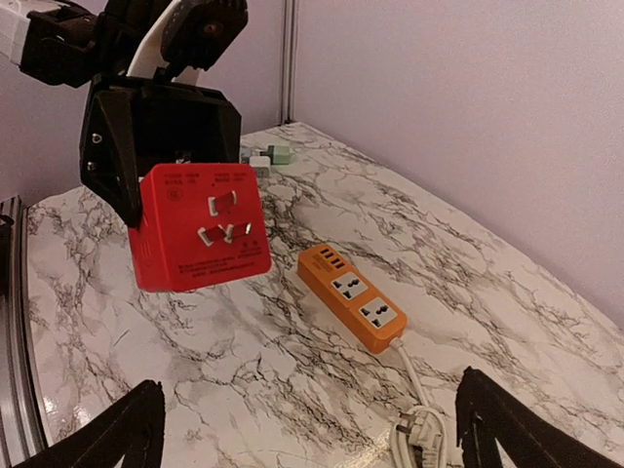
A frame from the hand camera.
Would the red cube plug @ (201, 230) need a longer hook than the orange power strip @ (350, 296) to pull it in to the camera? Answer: No.
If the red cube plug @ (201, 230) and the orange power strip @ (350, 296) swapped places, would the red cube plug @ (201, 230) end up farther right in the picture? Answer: Yes.
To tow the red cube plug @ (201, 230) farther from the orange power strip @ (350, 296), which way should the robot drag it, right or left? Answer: Left.
